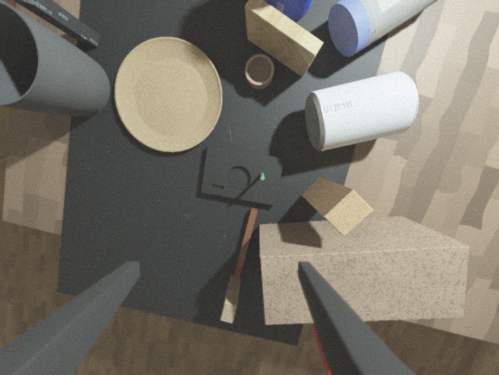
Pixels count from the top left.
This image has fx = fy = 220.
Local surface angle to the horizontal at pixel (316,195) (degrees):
90
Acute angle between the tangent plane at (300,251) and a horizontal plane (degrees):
89
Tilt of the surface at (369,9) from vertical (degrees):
84
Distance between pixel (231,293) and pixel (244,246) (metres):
0.067
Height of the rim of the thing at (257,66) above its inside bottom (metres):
0.016
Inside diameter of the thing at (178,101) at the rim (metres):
0.149
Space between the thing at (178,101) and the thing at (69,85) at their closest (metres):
0.013
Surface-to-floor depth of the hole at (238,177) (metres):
0.006
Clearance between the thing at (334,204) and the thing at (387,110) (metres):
0.039
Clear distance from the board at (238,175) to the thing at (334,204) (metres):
0.037
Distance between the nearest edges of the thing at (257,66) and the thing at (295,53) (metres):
0.011
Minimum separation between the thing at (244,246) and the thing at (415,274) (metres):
0.009
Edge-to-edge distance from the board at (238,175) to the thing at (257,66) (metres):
0.089
